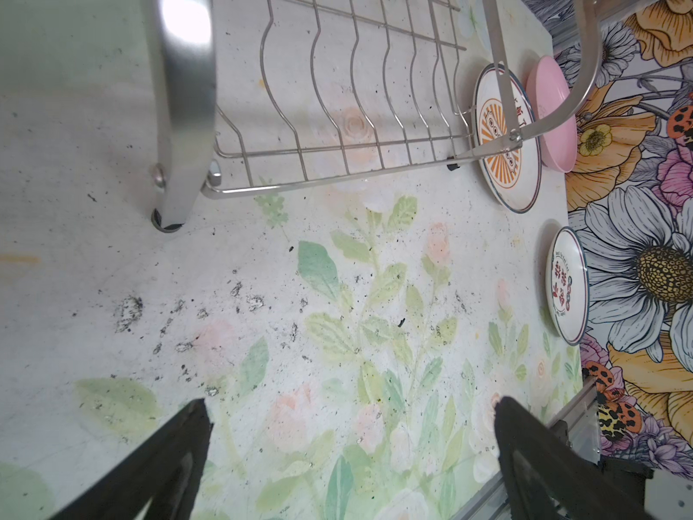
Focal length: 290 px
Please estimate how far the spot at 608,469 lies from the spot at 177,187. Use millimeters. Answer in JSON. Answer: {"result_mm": 535}
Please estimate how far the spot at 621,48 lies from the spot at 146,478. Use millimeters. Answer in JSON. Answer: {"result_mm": 922}
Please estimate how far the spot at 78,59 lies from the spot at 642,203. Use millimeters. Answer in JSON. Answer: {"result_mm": 845}
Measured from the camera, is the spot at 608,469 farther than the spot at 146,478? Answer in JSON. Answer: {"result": true}
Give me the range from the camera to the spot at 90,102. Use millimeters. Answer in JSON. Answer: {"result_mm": 158}
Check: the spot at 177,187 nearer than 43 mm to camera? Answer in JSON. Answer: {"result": false}
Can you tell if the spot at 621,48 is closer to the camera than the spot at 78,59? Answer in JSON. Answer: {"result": false}
